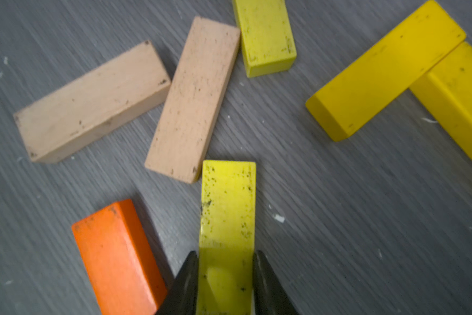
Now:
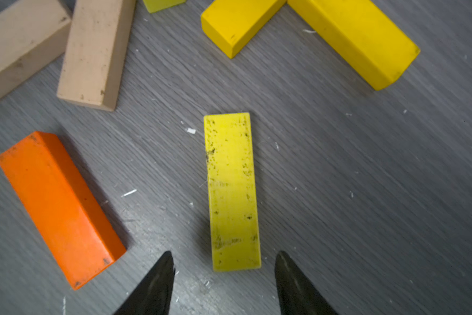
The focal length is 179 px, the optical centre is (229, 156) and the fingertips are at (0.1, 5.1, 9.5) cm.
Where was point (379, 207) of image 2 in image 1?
out of view
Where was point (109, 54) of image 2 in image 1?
[207, 127]
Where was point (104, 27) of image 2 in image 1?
[205, 95]
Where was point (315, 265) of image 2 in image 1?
out of view
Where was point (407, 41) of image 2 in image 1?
out of view
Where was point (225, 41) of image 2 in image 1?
[339, 129]
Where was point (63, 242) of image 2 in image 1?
out of view
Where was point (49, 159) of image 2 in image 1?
[127, 238]
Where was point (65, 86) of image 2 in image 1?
[155, 157]
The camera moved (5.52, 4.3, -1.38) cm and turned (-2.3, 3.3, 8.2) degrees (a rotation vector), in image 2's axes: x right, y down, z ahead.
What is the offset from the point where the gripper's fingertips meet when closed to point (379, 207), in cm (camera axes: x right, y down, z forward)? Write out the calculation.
In image 1: out of view, so can't triangulate
Estimated depth ≈ 12.5 cm
Right of the camera ≈ 10.5 cm
Down from the camera ≈ 3.3 cm
Offset = (right, down, depth) - fingertips = (10.5, 3.3, 12.5) - (0.1, 5.1, 9.5) = (10.4, -1.8, 3.0) cm
Would closing now pinch that exact spot? no
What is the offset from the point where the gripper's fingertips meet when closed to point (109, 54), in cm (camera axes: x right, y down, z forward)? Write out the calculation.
In image 1: (207, 127)
Lens distortion: small
Corrected for the turn = (207, 127) rotated by (2.3, -3.3, -8.2) degrees = (192, 124)
Shift in x = 192 - 109 = 83 px
Pixels from centre = 192 - 229 = -37 px
Depth = (focal length × move right - pixels from centre × move ahead) / shift = (179 × 5.52 - (-37) × (-1.38)) / 83 = (988.08 - 51.06) / 83 = 937.02 / 83 = 11.3 cm
Right of the camera ≈ -7.6 cm
Down from the camera ≈ -6.0 cm
Offset = (right, down, depth) - fingertips = (-7.6, -6.0, 11.3) - (0.1, 5.1, 9.5) = (-7.7, -11.1, 1.8) cm
Would closing now pinch that exact spot? no
